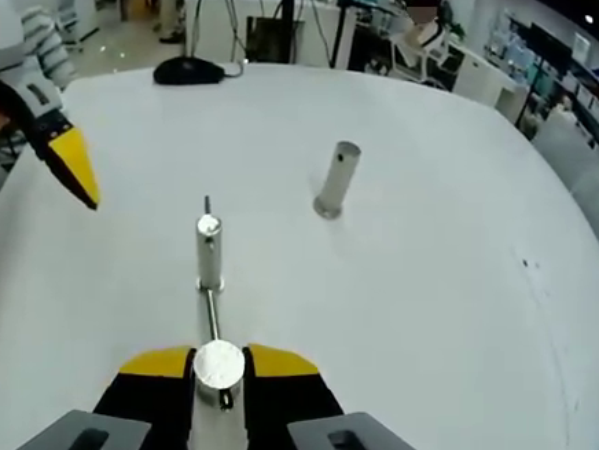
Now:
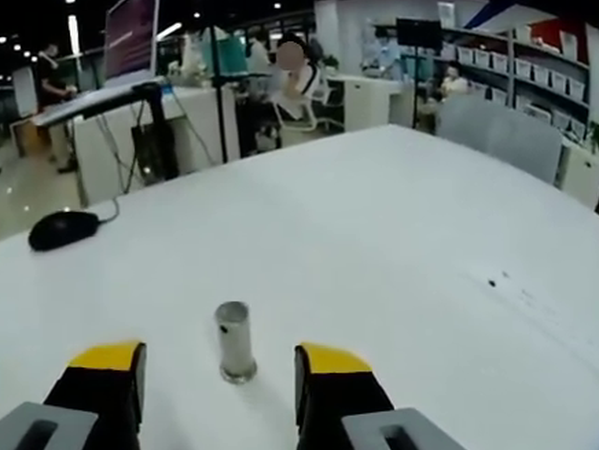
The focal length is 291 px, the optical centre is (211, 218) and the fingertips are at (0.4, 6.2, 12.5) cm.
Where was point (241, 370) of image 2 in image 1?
[331, 207]
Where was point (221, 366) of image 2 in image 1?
[316, 198]
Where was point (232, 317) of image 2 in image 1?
[349, 150]
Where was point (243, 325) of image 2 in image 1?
[353, 162]
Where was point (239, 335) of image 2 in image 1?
[346, 171]
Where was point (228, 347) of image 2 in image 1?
[333, 179]
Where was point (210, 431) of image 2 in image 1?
[295, 246]
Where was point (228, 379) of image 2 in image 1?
[319, 211]
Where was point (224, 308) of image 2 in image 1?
[343, 144]
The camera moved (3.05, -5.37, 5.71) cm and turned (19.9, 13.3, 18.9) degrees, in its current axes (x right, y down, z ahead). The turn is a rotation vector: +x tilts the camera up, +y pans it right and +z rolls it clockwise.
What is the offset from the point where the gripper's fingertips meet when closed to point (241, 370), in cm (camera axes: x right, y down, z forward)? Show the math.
Same point in image 1: (331, 207)
Lens distortion: too large to triangulate
Depth by eye ~ 17.4 cm
Right of the camera ~ 2.0 cm
Down from the camera ~ 10.1 cm
Offset = (right, down, depth) - fingertips = (2.0, 10.1, 17.4) - (0.4, 6.2, 12.5) = (1.6, 3.9, 4.9) cm
Is that point where the fingertips would close? no
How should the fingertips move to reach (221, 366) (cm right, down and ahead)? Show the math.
Same point in image 1: (316, 198)
Lens distortion: too large to triangulate
Depth by eye ~ 18.5 cm
Right of the camera ~ 0.7 cm
Down from the camera ~ 10.3 cm
Offset = (right, down, depth) - fingertips = (0.7, 10.3, 18.5) - (0.4, 6.2, 12.5) = (0.3, 4.1, 6.0) cm
Is that point where the fingertips would close? no
